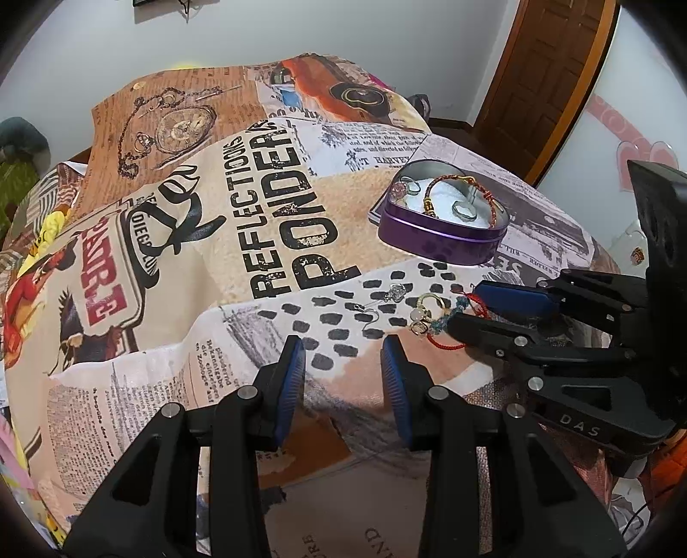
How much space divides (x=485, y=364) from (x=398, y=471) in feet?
0.26

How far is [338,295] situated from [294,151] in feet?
0.53

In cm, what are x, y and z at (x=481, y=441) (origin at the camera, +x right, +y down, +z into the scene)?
(4.0, 4.8, 5.8)

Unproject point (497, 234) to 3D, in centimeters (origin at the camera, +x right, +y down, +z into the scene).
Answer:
(10.9, -3.0, 16.4)

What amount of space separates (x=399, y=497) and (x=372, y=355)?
2.94 inches

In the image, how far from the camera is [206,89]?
40.7 centimetres

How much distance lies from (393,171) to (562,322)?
0.675 feet

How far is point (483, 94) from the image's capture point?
1504 millimetres

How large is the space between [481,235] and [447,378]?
99mm

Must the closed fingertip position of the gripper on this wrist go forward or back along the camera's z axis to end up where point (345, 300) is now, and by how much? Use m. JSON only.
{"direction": "forward", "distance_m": 0.027}

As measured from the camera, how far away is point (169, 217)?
0.21m

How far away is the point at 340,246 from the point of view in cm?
18.5

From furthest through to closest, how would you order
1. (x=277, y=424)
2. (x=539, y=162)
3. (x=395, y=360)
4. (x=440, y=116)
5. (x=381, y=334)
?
(x=440, y=116)
(x=539, y=162)
(x=381, y=334)
(x=395, y=360)
(x=277, y=424)

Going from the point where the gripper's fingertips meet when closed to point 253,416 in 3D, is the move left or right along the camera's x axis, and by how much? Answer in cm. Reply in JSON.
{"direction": "left", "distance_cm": 2.8}

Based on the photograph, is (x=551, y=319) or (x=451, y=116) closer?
(x=551, y=319)

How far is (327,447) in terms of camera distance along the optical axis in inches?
4.03

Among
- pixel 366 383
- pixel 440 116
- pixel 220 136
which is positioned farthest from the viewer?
pixel 440 116

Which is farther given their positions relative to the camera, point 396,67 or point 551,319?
point 396,67

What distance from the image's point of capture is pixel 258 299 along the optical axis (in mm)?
145

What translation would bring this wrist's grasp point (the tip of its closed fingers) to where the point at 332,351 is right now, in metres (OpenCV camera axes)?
(-0.005, 0.004, 0.002)

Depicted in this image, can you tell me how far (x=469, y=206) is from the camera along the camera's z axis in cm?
19.5

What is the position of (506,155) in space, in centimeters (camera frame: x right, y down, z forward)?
(124.5, -93.1, 157.3)

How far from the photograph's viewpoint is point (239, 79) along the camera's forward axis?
51.1cm

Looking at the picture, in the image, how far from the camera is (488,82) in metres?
1.40

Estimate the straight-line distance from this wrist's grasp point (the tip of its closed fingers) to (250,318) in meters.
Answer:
0.05

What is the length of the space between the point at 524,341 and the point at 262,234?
0.17 metres

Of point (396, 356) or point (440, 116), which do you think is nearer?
point (396, 356)
